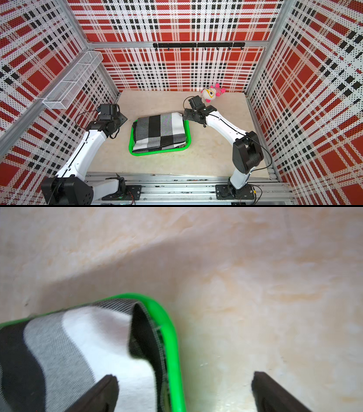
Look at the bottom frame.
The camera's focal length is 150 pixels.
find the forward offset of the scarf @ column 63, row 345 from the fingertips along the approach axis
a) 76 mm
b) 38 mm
a
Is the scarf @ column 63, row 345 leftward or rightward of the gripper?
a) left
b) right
a
